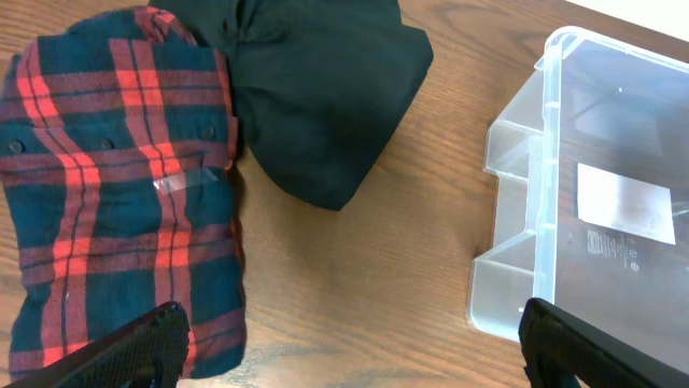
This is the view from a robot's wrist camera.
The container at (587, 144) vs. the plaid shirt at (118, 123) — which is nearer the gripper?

The plaid shirt

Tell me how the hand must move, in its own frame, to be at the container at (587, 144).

Right: 288 mm, down: 57 mm, forward: 330 mm

